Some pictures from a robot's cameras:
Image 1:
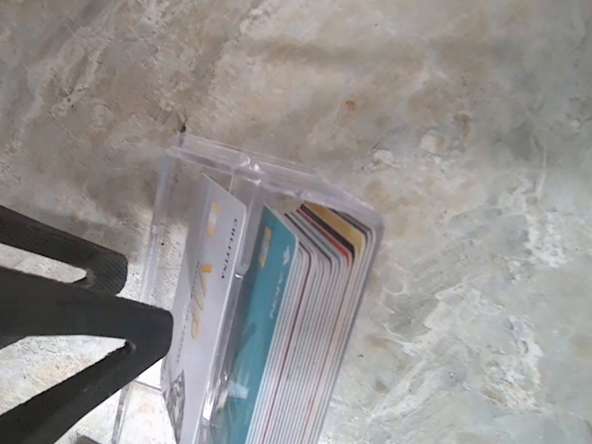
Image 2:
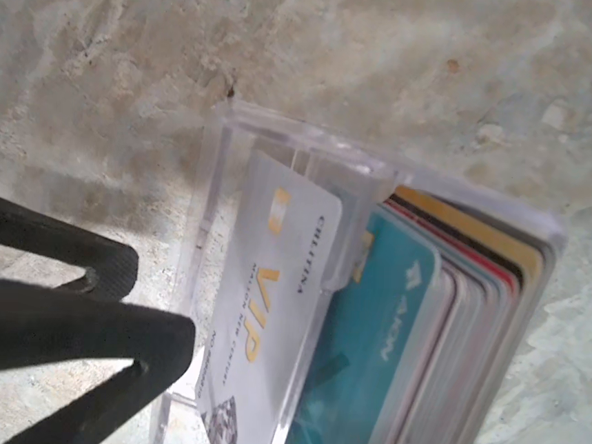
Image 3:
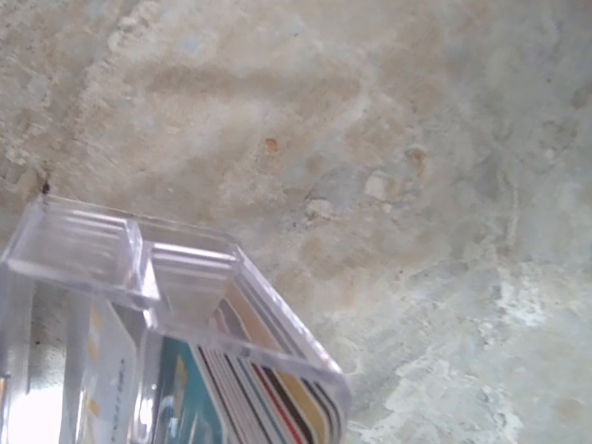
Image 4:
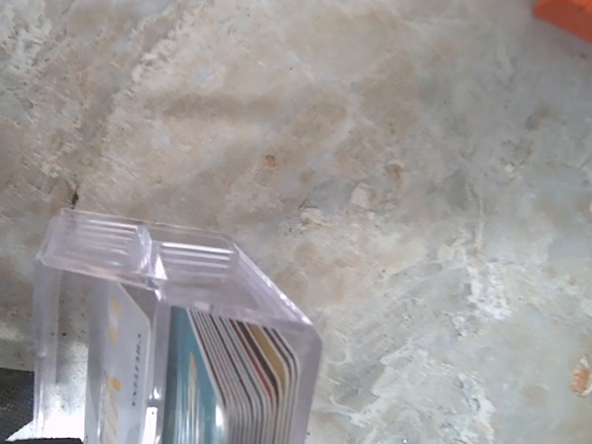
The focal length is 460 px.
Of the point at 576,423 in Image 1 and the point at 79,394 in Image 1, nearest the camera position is the point at 79,394 in Image 1.
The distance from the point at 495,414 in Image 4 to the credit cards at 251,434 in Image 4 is 116 mm.
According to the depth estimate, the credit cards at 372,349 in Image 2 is 93 mm from the camera.
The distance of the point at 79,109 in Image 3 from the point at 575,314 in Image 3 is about 149 mm.
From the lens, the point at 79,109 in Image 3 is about 123 mm away.
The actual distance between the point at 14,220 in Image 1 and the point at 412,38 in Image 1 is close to 151 mm.
